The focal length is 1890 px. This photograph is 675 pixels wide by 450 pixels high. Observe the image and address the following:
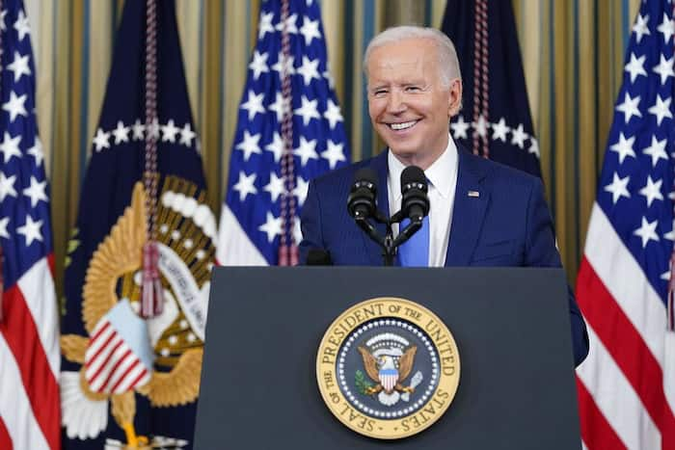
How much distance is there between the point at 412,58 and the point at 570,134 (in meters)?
4.72

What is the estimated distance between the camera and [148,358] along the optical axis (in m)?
8.50

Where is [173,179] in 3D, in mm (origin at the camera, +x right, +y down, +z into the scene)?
(-762, -210, 8773)

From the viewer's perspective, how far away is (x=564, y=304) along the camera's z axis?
3.11 meters

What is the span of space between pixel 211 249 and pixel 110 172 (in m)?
0.58

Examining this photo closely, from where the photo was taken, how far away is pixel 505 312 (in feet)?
10.2

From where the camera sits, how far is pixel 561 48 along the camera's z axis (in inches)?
364

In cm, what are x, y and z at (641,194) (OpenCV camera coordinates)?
(132, -13, 823)

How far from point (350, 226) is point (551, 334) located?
1.36 meters

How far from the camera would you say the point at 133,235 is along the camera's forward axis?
856cm

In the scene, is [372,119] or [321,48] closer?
[372,119]

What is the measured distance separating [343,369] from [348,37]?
6620 mm

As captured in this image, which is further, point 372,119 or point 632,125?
point 632,125

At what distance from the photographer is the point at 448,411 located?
3.00 m

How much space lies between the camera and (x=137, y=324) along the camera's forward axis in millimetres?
8484

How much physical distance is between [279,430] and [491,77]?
18.8ft

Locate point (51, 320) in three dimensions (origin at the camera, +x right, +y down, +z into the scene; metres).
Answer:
(-1.28, 0.43, 8.49)

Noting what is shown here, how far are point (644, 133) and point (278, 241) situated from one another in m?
1.70

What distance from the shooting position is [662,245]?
812 cm

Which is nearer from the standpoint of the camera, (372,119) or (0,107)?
(372,119)

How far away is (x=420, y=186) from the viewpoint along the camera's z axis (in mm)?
3516
